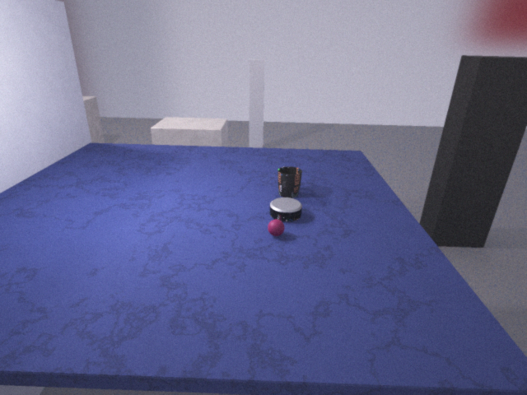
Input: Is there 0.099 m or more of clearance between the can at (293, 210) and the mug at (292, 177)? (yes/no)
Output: no
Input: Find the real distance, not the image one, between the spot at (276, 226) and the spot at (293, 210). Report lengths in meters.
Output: 0.094 m
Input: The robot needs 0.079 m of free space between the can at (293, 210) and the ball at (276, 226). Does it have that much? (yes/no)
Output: no
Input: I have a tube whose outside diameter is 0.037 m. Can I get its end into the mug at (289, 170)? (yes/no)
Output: yes
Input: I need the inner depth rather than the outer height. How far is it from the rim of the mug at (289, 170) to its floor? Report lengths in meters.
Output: 0.074 m
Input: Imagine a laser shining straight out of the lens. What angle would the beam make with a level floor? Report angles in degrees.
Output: 25 degrees
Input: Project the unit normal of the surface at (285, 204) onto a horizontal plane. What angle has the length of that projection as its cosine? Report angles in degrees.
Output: 90 degrees
